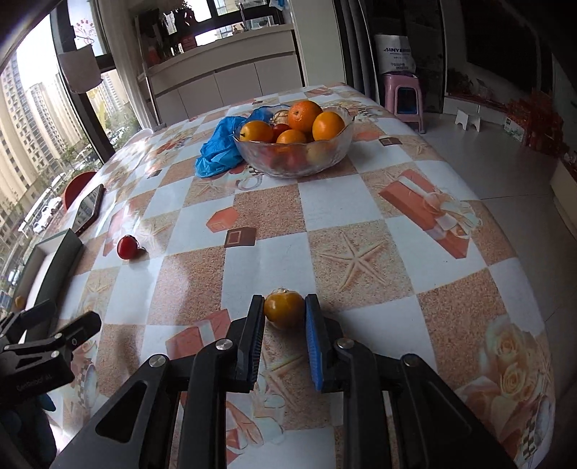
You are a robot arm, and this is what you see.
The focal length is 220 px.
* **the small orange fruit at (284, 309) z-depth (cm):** 10.6
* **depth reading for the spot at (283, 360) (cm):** 11.1
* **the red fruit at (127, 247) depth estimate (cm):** 17.7
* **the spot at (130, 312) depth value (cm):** 14.7
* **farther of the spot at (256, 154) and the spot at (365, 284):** spot at (256, 154)
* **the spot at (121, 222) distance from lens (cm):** 23.8
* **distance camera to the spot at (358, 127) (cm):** 26.0
